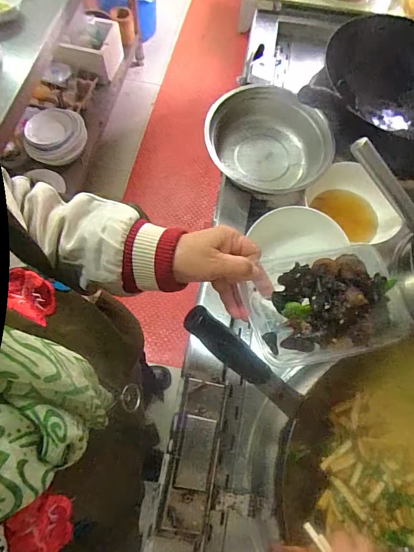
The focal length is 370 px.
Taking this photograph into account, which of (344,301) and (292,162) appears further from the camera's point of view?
(292,162)

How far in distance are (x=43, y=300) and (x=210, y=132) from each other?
563 millimetres

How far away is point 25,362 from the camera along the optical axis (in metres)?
0.184

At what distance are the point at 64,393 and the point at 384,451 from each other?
489 mm

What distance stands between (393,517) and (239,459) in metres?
0.238

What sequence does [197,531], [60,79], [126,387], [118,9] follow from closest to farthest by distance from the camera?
[126,387]
[197,531]
[60,79]
[118,9]

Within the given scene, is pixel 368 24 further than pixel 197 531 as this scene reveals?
Yes

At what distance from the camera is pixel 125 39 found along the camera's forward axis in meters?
1.848

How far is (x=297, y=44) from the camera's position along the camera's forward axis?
109.8cm

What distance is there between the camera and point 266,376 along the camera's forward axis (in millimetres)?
444

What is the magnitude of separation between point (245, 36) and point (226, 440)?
2221 mm

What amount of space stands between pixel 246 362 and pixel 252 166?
51.8 centimetres

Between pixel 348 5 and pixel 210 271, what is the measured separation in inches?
42.20

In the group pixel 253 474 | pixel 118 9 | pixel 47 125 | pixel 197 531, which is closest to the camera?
pixel 197 531

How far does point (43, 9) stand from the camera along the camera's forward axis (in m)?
1.230

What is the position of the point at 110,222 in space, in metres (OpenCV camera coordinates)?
(-0.097, -0.054, 0.372)

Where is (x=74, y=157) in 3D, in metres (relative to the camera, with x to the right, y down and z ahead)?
(-0.566, -0.507, 1.578)

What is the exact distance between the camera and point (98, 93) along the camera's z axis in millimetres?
1832

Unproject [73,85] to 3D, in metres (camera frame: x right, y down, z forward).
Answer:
(-0.639, -0.912, 1.773)

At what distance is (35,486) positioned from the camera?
0.173 metres

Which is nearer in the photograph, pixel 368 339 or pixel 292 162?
pixel 368 339

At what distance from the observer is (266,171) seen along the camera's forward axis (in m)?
0.809

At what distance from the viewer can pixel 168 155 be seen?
1.934 meters
